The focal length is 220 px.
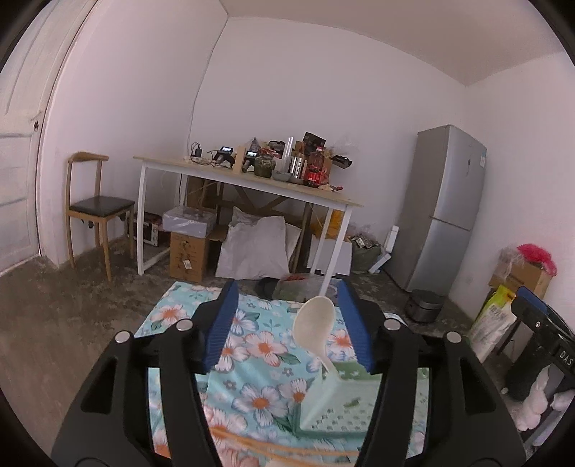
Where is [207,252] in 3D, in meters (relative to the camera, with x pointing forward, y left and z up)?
(1.372, 0.530, -0.153)

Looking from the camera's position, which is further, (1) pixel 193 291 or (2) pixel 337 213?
(2) pixel 337 213

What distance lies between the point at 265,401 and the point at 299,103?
93.30 inches

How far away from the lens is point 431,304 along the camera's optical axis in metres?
1.28

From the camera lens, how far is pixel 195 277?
128.1 centimetres

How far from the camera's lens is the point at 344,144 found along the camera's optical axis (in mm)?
2008

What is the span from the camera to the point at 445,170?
1518 millimetres

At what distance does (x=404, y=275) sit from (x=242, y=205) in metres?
1.66

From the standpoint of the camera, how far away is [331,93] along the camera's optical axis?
1.99 m

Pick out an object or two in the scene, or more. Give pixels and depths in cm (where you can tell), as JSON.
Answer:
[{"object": "wooden chair", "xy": [97, 208]}, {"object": "cream plastic ladle-shaped spoon", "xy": [313, 323], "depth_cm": 20.2}, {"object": "grey refrigerator", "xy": [442, 208], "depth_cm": 159.7}]

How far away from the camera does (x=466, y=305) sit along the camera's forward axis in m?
1.54

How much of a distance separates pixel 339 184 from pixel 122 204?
1.91 m

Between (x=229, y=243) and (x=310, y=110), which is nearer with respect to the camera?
(x=229, y=243)

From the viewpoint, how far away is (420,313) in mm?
1308

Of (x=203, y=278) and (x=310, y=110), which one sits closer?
(x=203, y=278)

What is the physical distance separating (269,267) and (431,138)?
1955 mm

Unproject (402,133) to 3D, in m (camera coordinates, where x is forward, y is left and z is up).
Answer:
(2.033, -1.248, 1.048)

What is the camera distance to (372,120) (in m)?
2.02
